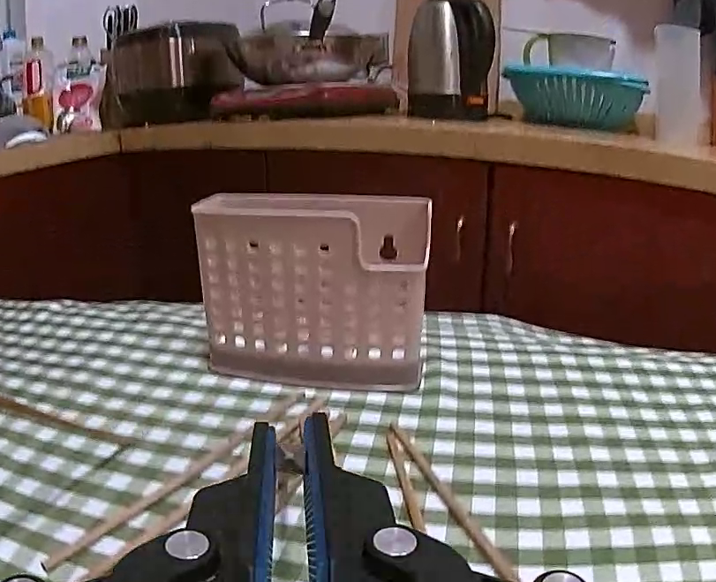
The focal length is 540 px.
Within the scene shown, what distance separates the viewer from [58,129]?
112.0cm

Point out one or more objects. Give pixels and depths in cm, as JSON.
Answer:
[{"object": "teal colander", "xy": [575, 94], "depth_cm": 85.3}, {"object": "steel kettle", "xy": [451, 58], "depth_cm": 85.7}, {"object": "pale perforated utensil holder", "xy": [310, 283], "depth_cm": 40.8}]

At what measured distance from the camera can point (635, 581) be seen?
236 mm

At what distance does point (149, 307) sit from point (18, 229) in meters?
0.425

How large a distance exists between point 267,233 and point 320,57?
69.1 cm

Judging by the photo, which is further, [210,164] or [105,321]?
[210,164]

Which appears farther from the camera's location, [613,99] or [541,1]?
[541,1]

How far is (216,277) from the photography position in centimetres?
42.6

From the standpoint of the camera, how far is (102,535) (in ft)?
0.859

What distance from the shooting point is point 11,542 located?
243 millimetres

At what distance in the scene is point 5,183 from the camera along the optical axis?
0.763 metres

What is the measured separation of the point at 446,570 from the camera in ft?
0.218

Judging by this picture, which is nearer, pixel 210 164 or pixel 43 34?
pixel 210 164

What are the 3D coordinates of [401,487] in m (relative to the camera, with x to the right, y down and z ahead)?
(0.029, 0.121, 0.321)

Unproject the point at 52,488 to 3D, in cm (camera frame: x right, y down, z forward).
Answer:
(-19.6, 13.0, 29.6)

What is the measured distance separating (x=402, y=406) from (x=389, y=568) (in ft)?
1.146

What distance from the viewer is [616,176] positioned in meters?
0.610

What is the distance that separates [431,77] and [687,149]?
1.476 feet
